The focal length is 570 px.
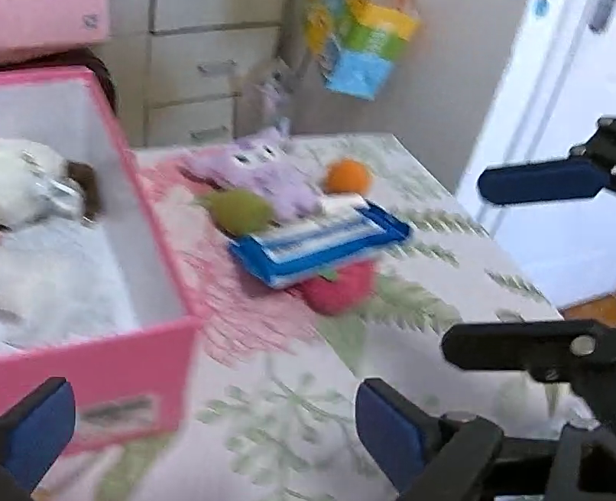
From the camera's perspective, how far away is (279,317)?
0.43 meters

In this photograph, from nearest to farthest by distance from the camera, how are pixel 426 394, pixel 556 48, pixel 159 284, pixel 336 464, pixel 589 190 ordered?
pixel 589 190, pixel 159 284, pixel 336 464, pixel 426 394, pixel 556 48

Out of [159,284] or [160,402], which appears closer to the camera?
[160,402]

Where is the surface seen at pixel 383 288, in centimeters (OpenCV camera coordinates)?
(6.4, 3.2, 48.3)

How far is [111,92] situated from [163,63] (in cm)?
30.3

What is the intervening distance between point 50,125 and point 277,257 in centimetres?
22.7

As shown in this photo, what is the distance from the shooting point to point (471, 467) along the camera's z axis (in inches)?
3.42

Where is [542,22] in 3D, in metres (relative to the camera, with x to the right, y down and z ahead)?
(0.382, -0.351, 0.798)

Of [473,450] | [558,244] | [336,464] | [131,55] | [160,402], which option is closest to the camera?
[473,450]

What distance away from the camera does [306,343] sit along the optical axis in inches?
16.46

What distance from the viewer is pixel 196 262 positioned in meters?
0.45

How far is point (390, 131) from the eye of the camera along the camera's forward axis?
1.11 m

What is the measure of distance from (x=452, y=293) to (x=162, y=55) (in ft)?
3.17

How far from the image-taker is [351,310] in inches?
17.94

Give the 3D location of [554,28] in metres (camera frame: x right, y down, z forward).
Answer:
(0.412, -0.351, 0.817)

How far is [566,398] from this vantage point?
43.3 centimetres

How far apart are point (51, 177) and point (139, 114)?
0.92 metres

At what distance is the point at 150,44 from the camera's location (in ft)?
3.83

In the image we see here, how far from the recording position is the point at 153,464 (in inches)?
12.39

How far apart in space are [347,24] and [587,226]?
781 millimetres

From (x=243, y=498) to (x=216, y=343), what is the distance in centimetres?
11.9

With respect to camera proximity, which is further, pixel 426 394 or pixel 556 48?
pixel 556 48

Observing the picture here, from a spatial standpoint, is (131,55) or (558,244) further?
(558,244)
